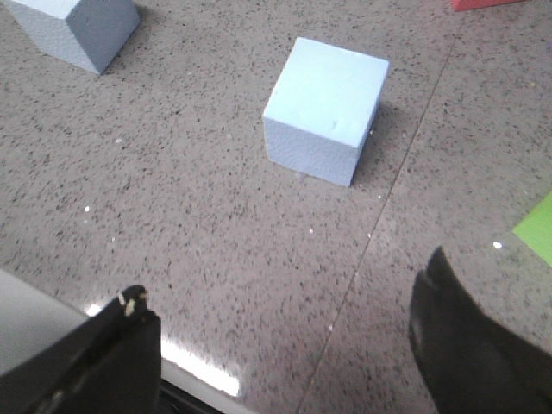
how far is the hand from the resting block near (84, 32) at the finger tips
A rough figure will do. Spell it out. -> Eleven inches.
